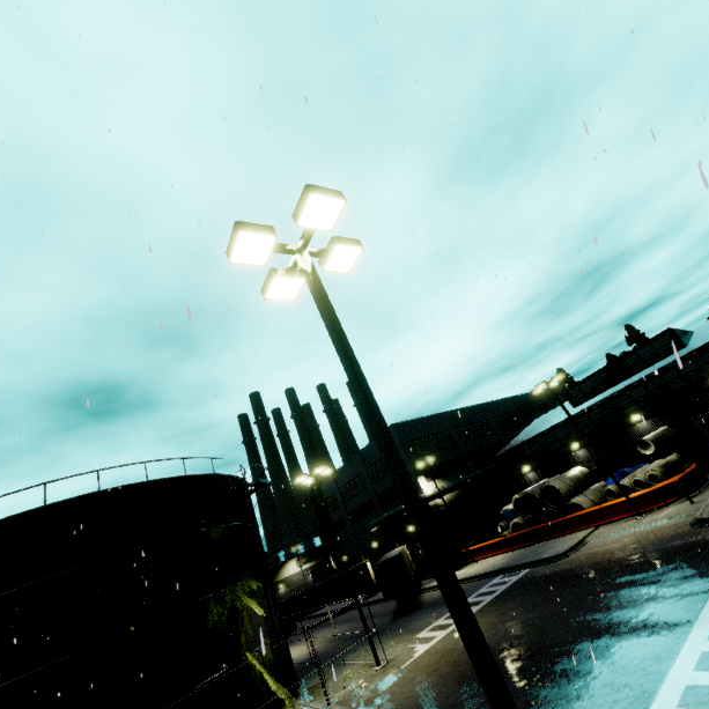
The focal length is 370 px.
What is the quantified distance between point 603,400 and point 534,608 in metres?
22.3

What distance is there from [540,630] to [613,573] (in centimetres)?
519

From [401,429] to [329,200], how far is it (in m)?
38.3

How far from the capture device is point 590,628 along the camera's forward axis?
42.7 ft

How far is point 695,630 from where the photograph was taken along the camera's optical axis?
10207 mm

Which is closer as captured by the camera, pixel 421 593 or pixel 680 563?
pixel 680 563

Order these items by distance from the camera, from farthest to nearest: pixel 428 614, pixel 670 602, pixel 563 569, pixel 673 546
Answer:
pixel 428 614 > pixel 563 569 > pixel 673 546 > pixel 670 602

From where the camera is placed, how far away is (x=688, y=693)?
8.21 m

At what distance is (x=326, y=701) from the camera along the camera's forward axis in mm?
16256

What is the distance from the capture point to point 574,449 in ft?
116

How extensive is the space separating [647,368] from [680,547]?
21.4 meters

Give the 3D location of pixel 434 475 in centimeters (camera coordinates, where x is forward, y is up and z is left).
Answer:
(4038, -1309, -865)

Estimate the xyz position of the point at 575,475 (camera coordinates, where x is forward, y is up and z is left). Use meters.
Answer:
(31.56, -10.25, -18.76)

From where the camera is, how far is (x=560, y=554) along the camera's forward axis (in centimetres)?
2342

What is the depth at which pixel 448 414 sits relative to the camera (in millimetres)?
47102

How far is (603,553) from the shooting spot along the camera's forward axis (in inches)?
808

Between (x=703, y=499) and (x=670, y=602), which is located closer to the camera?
(x=670, y=602)

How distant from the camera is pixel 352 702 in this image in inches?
626

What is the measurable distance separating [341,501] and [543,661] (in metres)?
40.6

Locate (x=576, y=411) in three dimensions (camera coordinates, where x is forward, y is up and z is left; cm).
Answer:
(3555, -537, -2131)

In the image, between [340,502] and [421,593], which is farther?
[340,502]

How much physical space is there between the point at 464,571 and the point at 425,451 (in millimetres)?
12655

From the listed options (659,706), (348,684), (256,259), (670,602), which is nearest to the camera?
(256,259)
